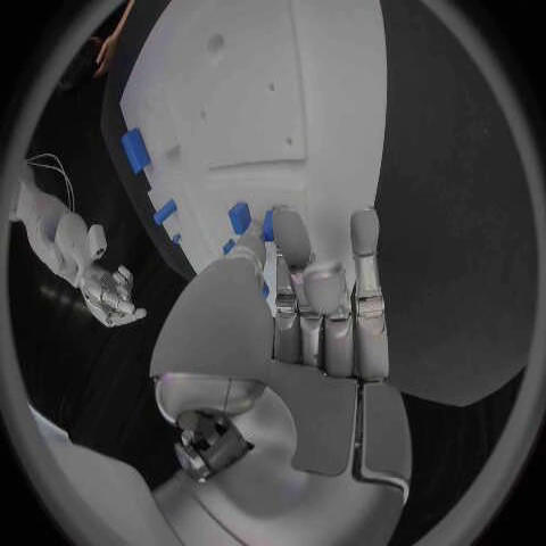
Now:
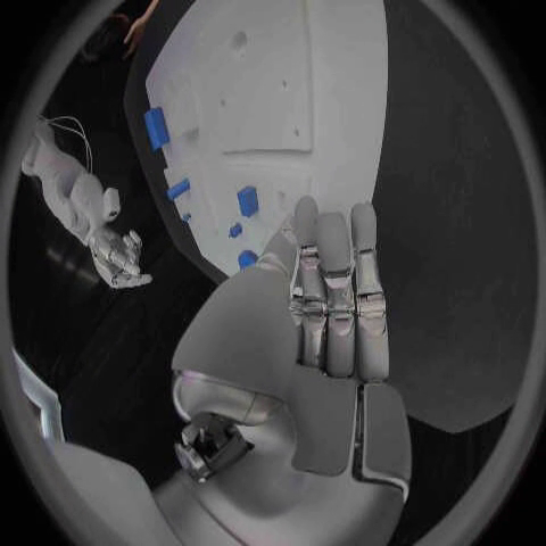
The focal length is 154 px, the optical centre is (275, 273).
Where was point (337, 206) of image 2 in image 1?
[336, 214]
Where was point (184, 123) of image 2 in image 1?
[165, 143]
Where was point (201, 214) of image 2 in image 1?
[192, 235]
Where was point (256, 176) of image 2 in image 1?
[247, 191]
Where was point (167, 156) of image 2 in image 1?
[150, 178]
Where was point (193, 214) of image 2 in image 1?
[184, 235]
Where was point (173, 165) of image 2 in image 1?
[157, 187]
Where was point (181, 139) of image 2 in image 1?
[163, 159]
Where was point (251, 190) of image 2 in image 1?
[243, 206]
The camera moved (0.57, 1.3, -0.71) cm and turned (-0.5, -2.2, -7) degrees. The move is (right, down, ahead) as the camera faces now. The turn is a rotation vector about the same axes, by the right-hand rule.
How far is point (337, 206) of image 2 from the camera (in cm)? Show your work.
Same point in image 1: (336, 214)
Lens distortion: too large to triangulate
Estimated depth ≈ 11.8 cm
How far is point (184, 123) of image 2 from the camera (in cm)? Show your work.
Same point in image 1: (165, 143)
Lens distortion: too large to triangulate
Estimated depth ≈ 13.5 cm
